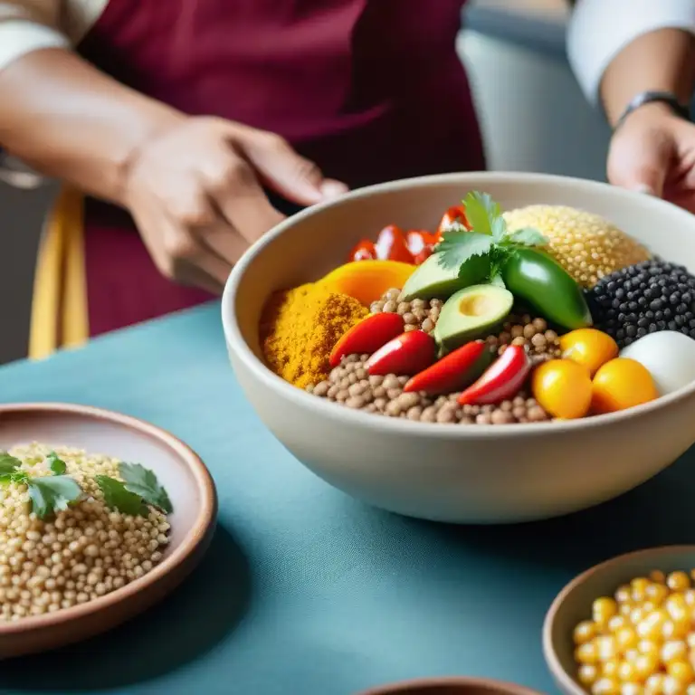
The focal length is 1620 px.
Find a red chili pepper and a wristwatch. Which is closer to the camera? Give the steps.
Red chili pepper: at (453, 370), depth ≈ 87.7 cm
Wristwatch: at (652, 100), depth ≈ 119.3 cm
Depths: 87.7 < 119.3
Closer to the camera: red chili pepper
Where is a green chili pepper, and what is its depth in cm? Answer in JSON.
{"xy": [546, 288], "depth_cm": 92.1}
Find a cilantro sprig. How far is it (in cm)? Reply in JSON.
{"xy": [483, 241], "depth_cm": 94.2}
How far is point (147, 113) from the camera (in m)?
1.12
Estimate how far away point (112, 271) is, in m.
1.32
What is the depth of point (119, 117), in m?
1.13
